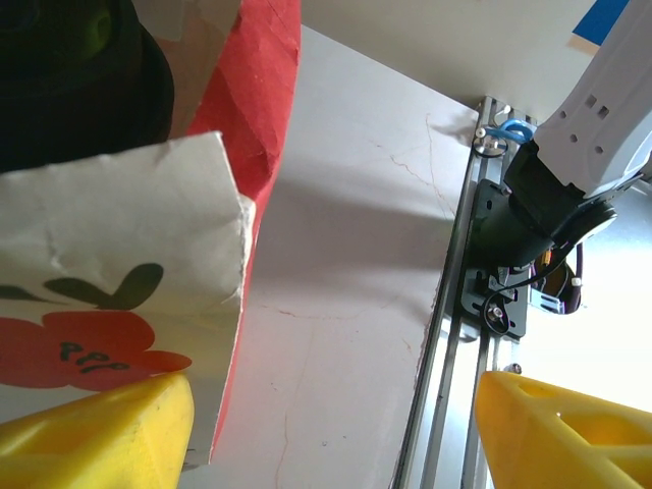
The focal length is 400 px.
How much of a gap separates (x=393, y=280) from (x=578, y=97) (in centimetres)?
20.0

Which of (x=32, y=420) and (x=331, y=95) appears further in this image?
(x=331, y=95)

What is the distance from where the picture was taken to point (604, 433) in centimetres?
7.1

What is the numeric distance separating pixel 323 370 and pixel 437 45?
0.52 meters

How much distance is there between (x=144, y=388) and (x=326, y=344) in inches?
9.57

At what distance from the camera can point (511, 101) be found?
62.1cm

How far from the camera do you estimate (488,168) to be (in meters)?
0.51

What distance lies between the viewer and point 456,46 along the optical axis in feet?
1.93

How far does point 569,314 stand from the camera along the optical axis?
41.4 centimetres

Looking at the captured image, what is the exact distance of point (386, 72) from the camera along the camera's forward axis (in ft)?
1.90

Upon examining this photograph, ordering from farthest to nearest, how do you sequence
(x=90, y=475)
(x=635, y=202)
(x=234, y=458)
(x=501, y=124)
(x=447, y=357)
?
(x=635, y=202), (x=501, y=124), (x=447, y=357), (x=234, y=458), (x=90, y=475)

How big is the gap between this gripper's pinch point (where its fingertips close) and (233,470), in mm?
202

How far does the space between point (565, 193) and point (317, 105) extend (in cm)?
29.7

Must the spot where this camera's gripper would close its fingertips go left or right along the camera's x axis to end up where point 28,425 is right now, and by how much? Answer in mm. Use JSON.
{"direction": "left", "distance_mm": 53}

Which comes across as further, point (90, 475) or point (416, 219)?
point (416, 219)

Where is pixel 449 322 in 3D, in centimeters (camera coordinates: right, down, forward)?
(11.2, 7.1, 36.4)

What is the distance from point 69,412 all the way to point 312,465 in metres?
0.23

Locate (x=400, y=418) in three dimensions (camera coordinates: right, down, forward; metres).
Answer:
(0.056, 0.132, 0.302)

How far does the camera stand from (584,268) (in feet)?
1.51

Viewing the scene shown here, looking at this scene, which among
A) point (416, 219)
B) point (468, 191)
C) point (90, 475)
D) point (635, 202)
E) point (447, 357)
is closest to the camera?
point (90, 475)

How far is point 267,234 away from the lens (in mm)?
360

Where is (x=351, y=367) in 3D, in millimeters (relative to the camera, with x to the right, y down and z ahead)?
(20, 96, 313)

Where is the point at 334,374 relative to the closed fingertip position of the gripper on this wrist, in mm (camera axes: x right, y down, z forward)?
(5, 65, 212)

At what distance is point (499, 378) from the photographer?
8.5 cm

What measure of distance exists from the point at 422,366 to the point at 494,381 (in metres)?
0.26

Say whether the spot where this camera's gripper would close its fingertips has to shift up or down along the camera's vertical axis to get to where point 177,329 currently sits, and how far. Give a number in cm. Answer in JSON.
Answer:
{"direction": "up", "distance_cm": 1.9}

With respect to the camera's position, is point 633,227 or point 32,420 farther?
point 633,227
